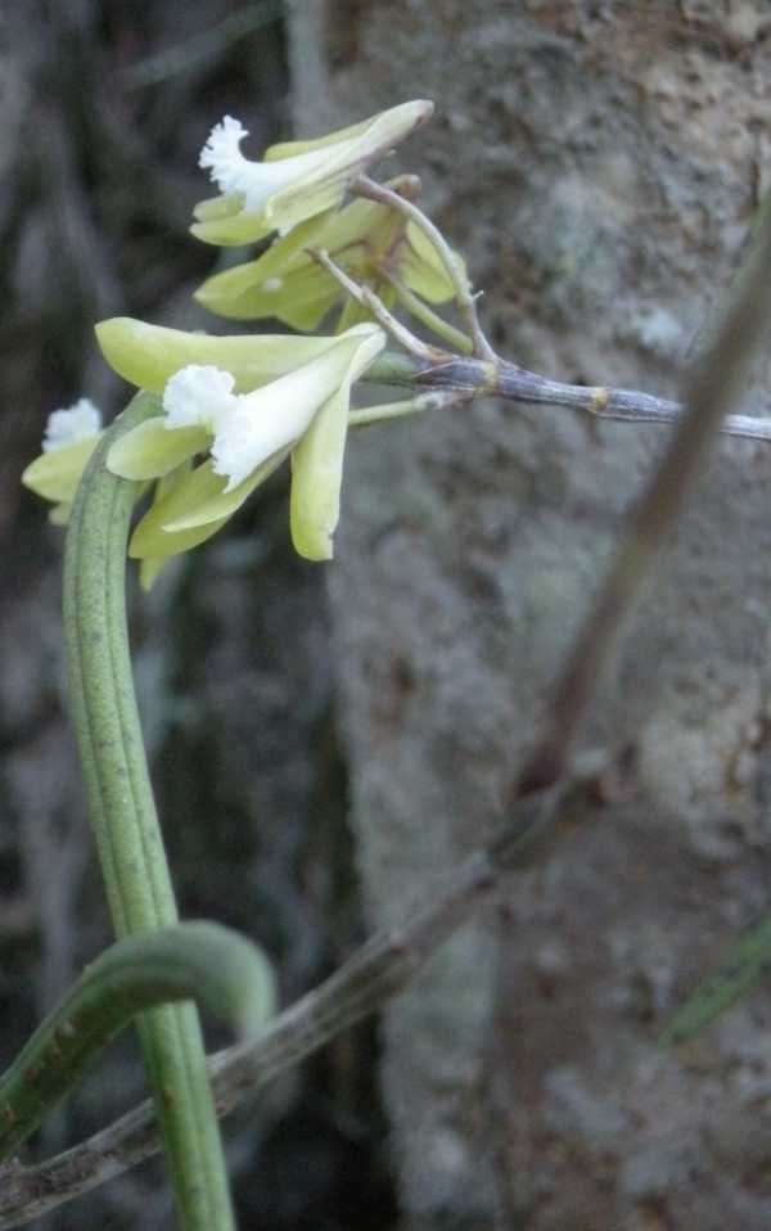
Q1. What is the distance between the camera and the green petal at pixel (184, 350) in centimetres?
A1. Approx. 15.4 cm

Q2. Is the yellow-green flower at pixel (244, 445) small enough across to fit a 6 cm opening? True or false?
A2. True

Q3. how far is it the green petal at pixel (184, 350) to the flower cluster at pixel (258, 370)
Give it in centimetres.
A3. Approx. 0.7 cm

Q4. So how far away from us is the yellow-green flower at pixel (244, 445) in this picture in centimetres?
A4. Approx. 15.3 cm

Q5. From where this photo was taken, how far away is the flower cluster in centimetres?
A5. Approx. 15.8 cm

